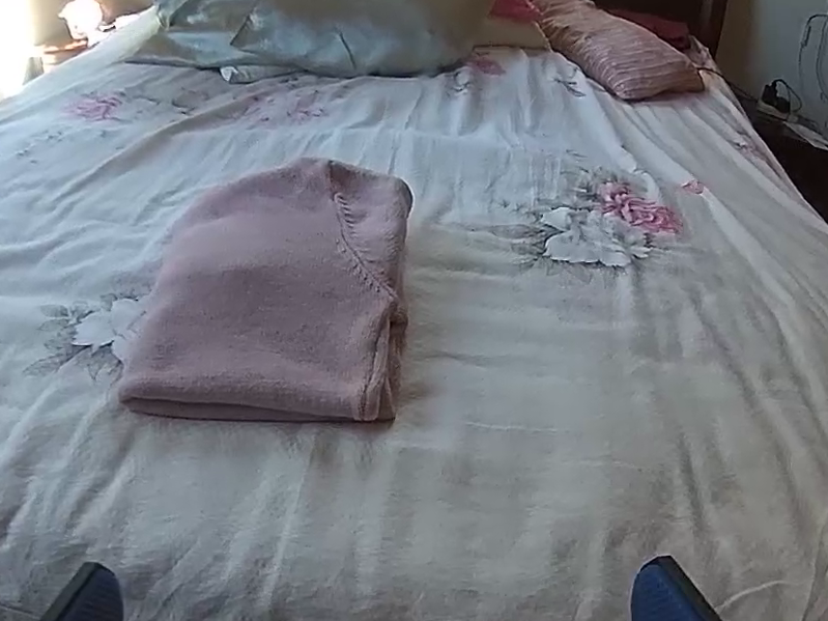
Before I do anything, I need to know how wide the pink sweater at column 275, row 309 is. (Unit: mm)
211 millimeters

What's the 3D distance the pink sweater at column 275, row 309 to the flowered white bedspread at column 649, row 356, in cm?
34.7 centimeters

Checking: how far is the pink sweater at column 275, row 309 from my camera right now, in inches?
20.3 inches

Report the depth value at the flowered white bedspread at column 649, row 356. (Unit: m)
0.566 meters

